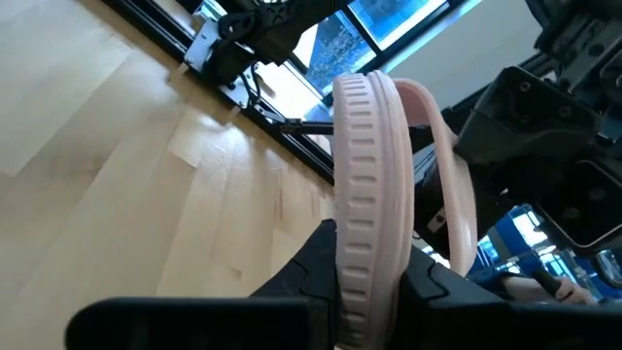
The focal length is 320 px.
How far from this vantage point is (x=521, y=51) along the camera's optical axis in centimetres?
270.4

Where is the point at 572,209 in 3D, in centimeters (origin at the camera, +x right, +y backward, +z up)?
(17.6, -21.1, -2.1)

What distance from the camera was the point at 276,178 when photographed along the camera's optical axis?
1.846 ft

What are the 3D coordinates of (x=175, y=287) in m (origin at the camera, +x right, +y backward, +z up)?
(-0.140, -0.314, -0.110)

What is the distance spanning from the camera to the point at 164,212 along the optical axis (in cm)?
34.9

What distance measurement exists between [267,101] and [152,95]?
0.829 ft

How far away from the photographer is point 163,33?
49.4 cm

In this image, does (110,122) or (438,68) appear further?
(438,68)

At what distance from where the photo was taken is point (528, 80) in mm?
182

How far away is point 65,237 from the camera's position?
0.26 m

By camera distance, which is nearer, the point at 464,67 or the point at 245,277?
the point at 245,277

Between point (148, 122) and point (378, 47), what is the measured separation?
3345mm

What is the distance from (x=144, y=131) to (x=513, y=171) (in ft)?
1.28

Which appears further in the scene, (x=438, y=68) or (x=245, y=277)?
(x=438, y=68)

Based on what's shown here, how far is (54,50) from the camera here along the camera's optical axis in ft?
1.13

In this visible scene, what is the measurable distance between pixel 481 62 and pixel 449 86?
1.070ft

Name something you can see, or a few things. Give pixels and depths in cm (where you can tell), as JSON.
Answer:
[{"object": "smooth wide strap", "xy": [449, 194]}, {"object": "sole", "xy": [361, 194], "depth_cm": 7.2}]

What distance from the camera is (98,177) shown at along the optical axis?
310 millimetres
